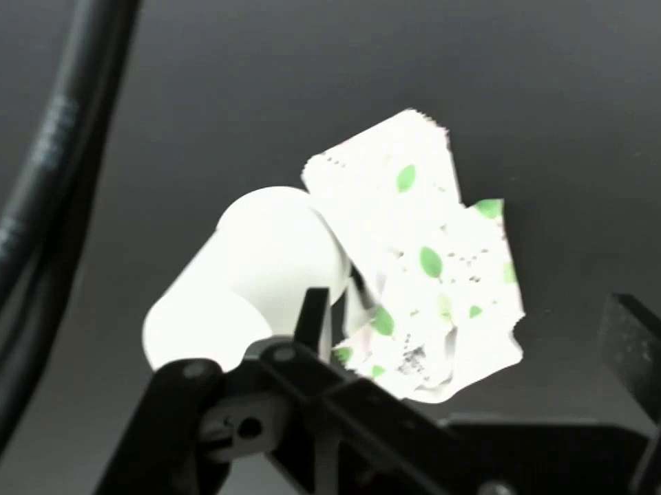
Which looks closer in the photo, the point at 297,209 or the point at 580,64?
the point at 580,64

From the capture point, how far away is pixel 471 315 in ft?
0.965

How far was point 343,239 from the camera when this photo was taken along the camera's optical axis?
0.310 metres

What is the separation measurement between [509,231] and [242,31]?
190mm

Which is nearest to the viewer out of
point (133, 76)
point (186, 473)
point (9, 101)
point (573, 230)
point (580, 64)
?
point (186, 473)

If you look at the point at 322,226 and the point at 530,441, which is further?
the point at 322,226

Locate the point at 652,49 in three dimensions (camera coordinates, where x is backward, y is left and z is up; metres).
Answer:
(-0.244, -0.163, 0.100)

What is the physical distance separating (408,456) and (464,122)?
0.233 metres

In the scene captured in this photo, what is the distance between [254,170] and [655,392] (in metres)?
0.246

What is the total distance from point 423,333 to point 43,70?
0.278 metres

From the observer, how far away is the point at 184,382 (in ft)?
0.345

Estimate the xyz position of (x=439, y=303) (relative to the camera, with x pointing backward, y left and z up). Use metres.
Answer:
(-0.289, -0.064, -0.033)

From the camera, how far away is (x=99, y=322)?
1.259ft

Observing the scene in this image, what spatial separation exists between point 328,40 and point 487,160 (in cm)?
11.0

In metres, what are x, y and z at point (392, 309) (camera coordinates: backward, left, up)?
(-0.291, -0.036, -0.036)

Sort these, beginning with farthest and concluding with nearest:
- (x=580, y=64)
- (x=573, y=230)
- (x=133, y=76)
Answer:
(x=133, y=76) > (x=573, y=230) > (x=580, y=64)

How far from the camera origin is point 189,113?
31.1 centimetres

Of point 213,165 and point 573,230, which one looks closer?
point 573,230

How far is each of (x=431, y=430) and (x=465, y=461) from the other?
0.011m

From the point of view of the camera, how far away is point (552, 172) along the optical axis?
0.905 ft

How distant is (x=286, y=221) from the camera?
1.017ft

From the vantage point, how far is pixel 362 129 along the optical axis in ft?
0.956

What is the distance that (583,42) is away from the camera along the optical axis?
250mm
